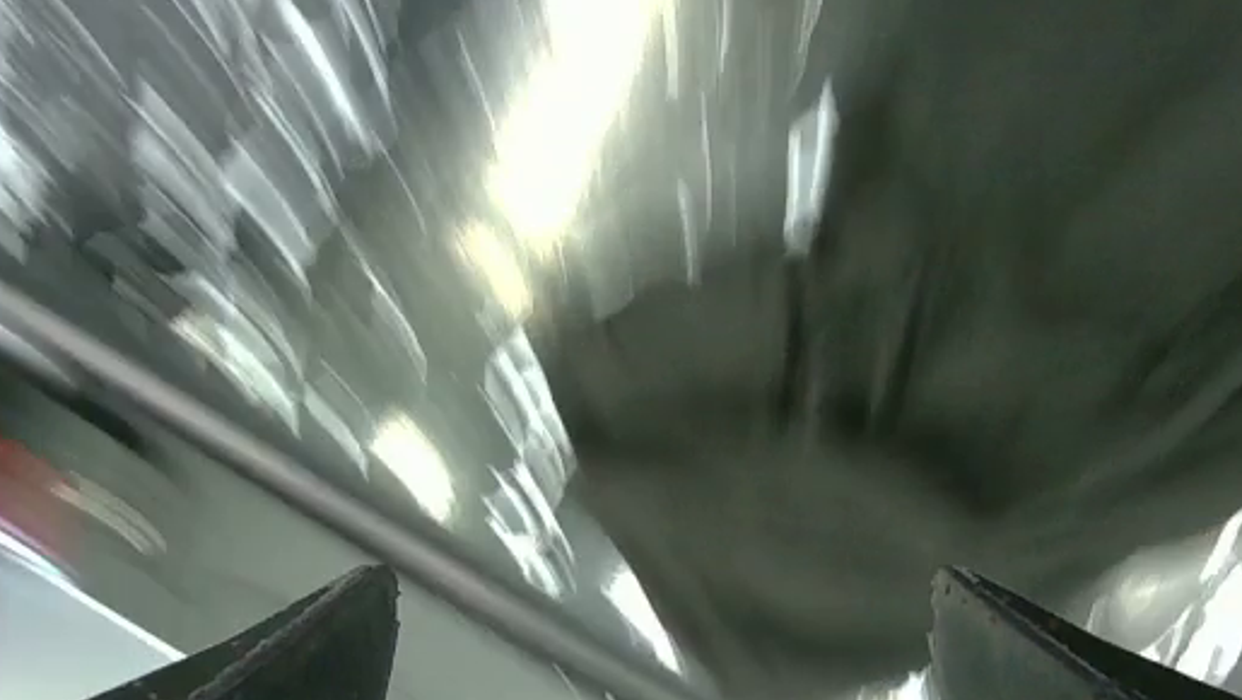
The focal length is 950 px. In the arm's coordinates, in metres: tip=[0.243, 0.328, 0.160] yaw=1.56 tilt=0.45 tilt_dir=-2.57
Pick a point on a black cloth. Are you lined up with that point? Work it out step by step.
Black cloth: at (1105, 302)
Going straight down, the gripper lands at: (795, 293)
Error right in the picture ≈ 0.083 m
Error up in the picture ≈ 0.008 m
Picture right, in the arm's axes = (cos(yaw), sin(yaw)) = (cos(1.56), sin(1.56)) = (0.011, 1.000)
Picture up, in the arm's axes = (-sin(yaw), cos(yaw)) = (-1.000, 0.011)
Move = error right · picture right + error up · picture up = 0.083 · (0.011, 1.000) + 0.008 · (-1.000, 0.011) = (-0.007, 0.083) m
New position = tip + move = (0.243, 0.328) + (-0.007, 0.083) = (0.236, 0.411) m
Distance to move = √((-0.007)² + 0.083²) = 0.083 m
Lined up (within 0.02 m)? 0.083 ≥ 0.02, so no
